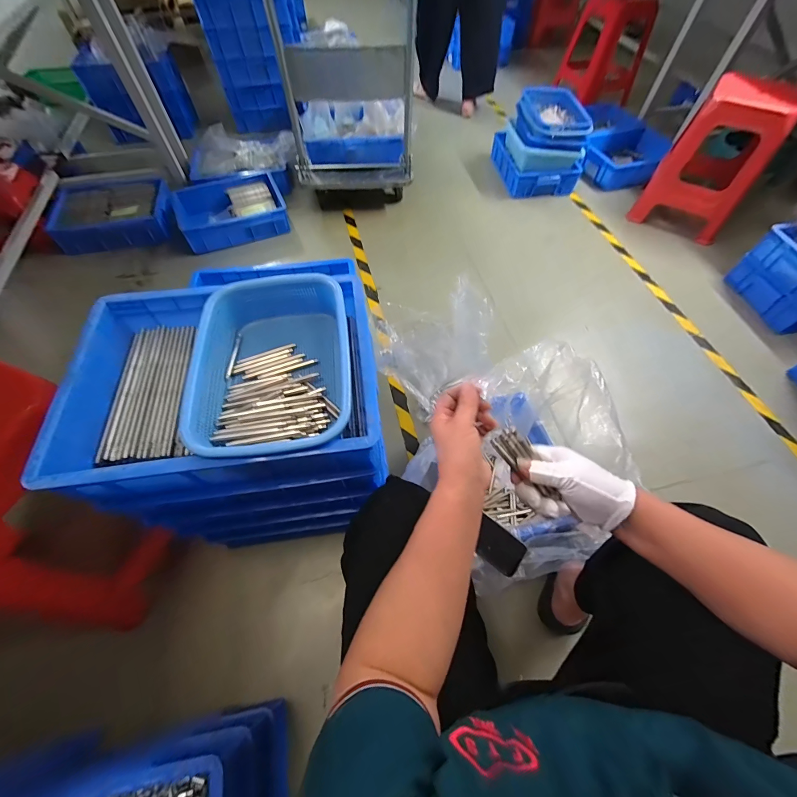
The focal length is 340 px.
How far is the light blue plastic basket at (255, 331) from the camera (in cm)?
50.0
